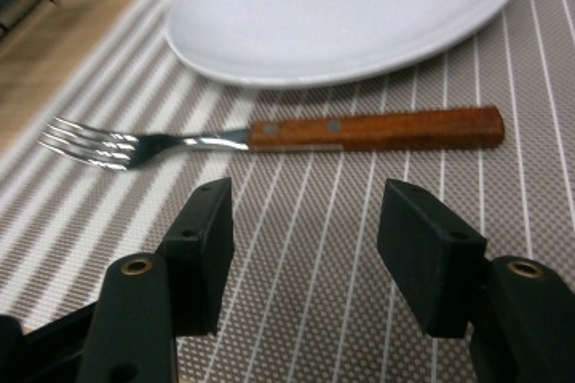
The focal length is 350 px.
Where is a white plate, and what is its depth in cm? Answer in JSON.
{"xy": [270, 75], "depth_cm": 15.8}
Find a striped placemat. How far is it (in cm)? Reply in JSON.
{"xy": [540, 184], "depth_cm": 11.7}
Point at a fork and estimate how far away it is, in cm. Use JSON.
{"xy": [278, 138], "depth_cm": 14.6}
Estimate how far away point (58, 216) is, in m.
0.165
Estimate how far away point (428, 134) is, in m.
0.130
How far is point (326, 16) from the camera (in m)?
0.203
